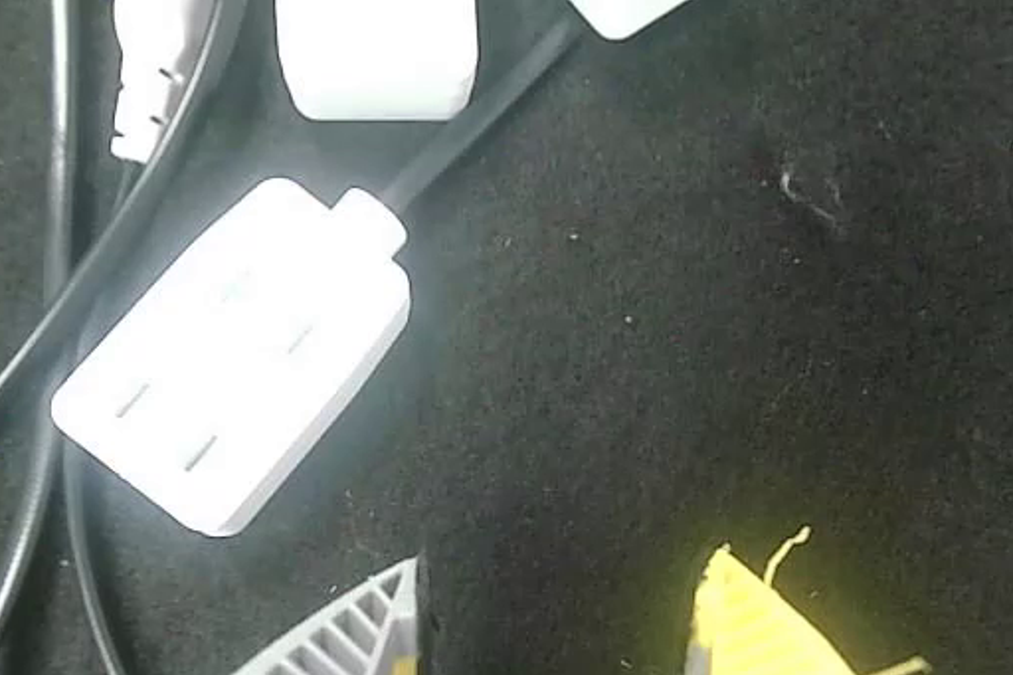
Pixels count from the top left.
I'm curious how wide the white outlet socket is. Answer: 3.2 centimeters
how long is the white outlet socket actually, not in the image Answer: 5.7 centimeters
